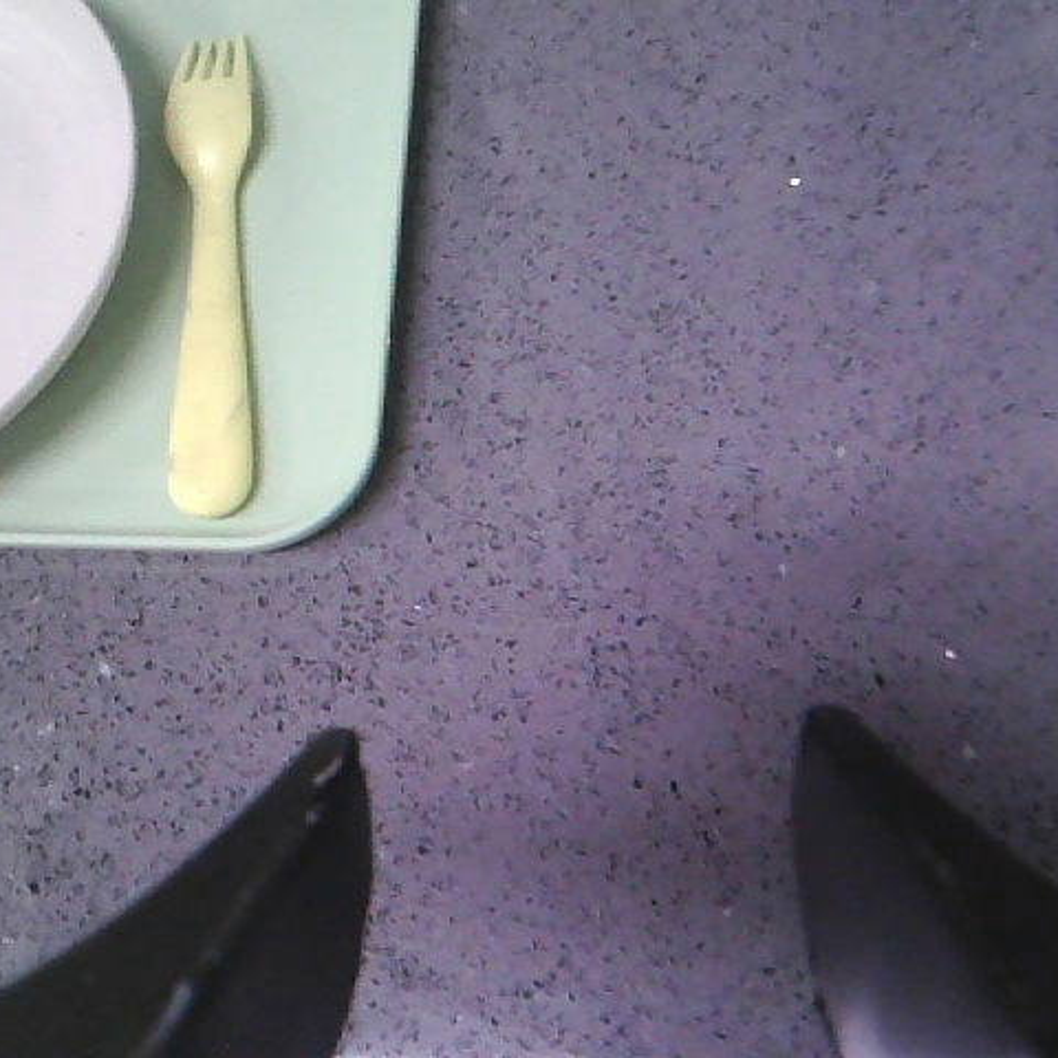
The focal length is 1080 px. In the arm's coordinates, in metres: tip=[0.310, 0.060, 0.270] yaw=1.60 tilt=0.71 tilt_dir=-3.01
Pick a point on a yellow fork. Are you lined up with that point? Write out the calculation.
Yellow fork: pixel (212, 89)
Spot straight below the gripper: (662, 855)
Error right in the picture ≈ -0.125 m
Error up in the picture ≈ 0.225 m
Picture right, in the arm's axes = (cos(yaw), sin(yaw)) = (cos(1.60), sin(1.60)) = (-0.029, 1.000)
Picture up, in the arm's axes = (-sin(yaw), cos(yaw)) = (-1.000, -0.029)
Move = error right · picture right + error up · picture up = -0.125 · (-0.029, 1.000) + 0.225 · (-1.000, -0.029) = (-0.221, -0.132) m
Target = tip + move = (0.310, 0.060) + (-0.221, -0.132) = (0.089, -0.072) m
Length of the move = √((-0.221)² + (-0.132)²) = 0.257 m
Lined up (within 0.02 m)? 0.257 ≥ 0.02, so no
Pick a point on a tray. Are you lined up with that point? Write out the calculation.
Tray: pixel (69, 474)
Spot straight below the gripper: (662, 855)
Error right in the picture ≈ -0.157 m
Error up in the picture ≈ 0.103 m
Picture right, in the arm's axes = (cos(yaw), sin(yaw)) = (cos(1.60), sin(1.60)) = (-0.029, 1.000)
Picture up, in the arm's axes = (-sin(yaw), cos(yaw)) = (-1.000, -0.029)
Move = error right · picture right + error up · picture up = -0.157 · (-0.029, 1.000) + 0.103 · (-1.000, -0.029) = (-0.098, -0.160) m
Target = tip + move = (0.310, 0.060) + (-0.098, -0.160) = (0.212, -0.100) m
Length of the move = √((-0.098)² + (-0.160)²) = 0.188 m
Lined up (within 0.02 m)? 0.188 ≥ 0.02, so no
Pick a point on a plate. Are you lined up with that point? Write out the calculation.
Plate: pixel (5, 155)
Spot straight below the gripper: (662, 855)
Error right in the picture ≈ -0.188 m
Error up in the picture ≈ 0.206 m
Picture right, in the arm's axes = (cos(yaw), sin(yaw)) = (cos(1.60), sin(1.60)) = (-0.029, 1.000)
Picture up, in the arm's axes = (-sin(yaw), cos(yaw)) = (-1.000, -0.029)
Move = error right · picture right + error up · picture up = -0.188 · (-0.029, 1.000) + 0.206 · (-1.000, -0.029) = (-0.201, -0.194) m
Target = tip + move = (0.310, 0.060) + (-0.201, -0.194) = (0.109, -0.134) m
Length of the move = √((-0.201)² + (-0.194)²) = 0.279 m
Lined up (within 0.02 m)? 0.279 ≥ 0.02, so no
